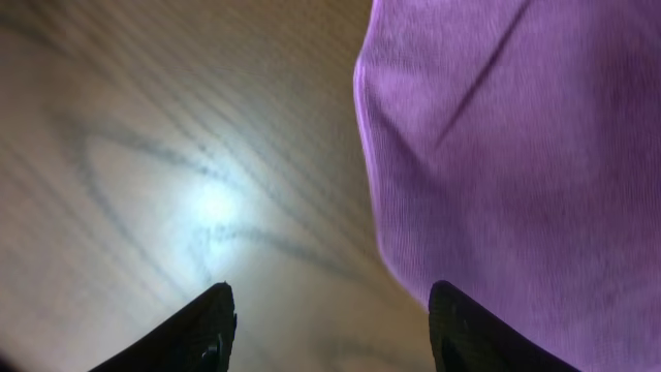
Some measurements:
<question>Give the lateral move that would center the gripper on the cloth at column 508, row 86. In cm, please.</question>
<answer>Right 8.5 cm</answer>
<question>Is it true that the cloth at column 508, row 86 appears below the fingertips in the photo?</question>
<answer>No</answer>
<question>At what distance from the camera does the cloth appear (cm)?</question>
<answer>15.7 cm</answer>
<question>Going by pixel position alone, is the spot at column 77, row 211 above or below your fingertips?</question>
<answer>Above</answer>
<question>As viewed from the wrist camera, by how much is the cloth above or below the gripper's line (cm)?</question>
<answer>Up 4.8 cm</answer>
